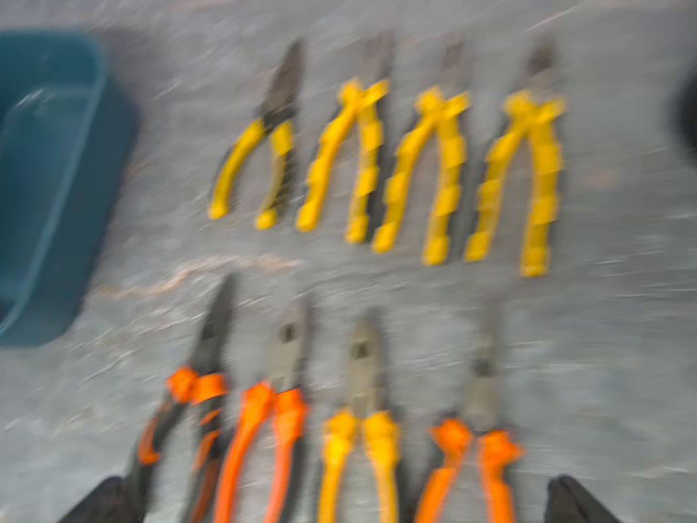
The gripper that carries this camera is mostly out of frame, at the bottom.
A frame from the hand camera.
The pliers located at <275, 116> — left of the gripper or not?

Yes.

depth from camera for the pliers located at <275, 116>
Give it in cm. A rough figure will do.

39 cm.

